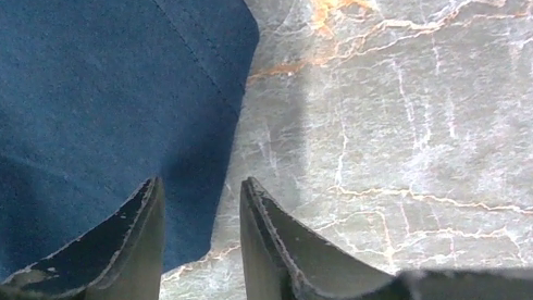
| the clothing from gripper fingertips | 8 centimeters. |
